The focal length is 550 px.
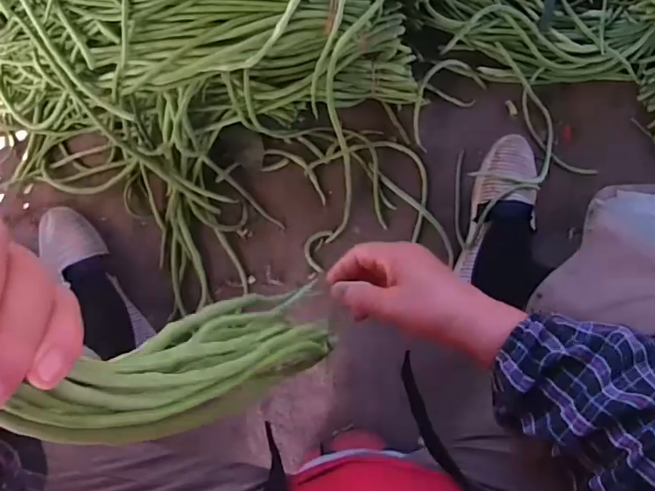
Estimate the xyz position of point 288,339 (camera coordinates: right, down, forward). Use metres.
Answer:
(-0.021, 0.053, 0.306)

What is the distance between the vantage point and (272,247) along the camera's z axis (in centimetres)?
67.1

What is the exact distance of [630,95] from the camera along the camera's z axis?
68.0 cm

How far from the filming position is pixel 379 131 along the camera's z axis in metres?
0.651

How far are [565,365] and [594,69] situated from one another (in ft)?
1.644

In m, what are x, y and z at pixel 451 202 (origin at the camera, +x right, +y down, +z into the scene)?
(0.157, -0.052, 0.673)

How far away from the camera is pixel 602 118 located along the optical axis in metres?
0.690

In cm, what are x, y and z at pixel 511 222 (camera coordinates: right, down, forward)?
(22.2, -2.4, 62.8)

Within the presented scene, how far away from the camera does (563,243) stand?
28.61 inches

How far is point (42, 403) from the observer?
0.143 meters

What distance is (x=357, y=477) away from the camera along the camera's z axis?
386 millimetres

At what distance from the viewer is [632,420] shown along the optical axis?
0.279 m

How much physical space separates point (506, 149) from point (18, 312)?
601 millimetres

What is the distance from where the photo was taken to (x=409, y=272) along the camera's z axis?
39.5 centimetres
